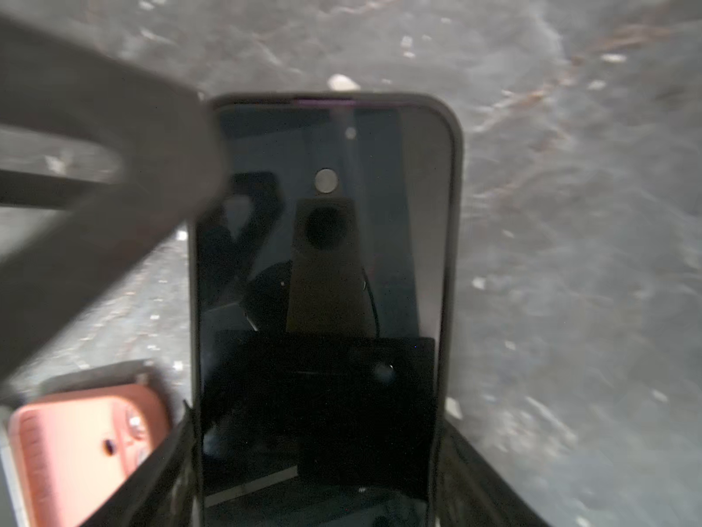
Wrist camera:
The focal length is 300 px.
The spot at pixel (x=509, y=154) sits 9.5 cm from the camera.
The camera is separated from the spot at pixel (x=229, y=319) by 8.6 cm.
The estimated depth of the spot at pixel (x=194, y=431) from the camera is 8.1 cm.
Straight-line distance, the spot at pixel (x=519, y=377) to the spot at pixel (x=509, y=154): 6.3 cm.
The distance of the spot at pixel (x=194, y=431) from the spot at pixel (x=592, y=254) is about 12.5 cm.
Between the spot at pixel (x=585, y=83) and the spot at pixel (x=505, y=81), the distance is 2.0 cm.
The camera is separated from the spot at pixel (x=519, y=377) by 9.7 cm.
The distance between the lens and the spot at pixel (x=592, y=254) is 9.4 cm.
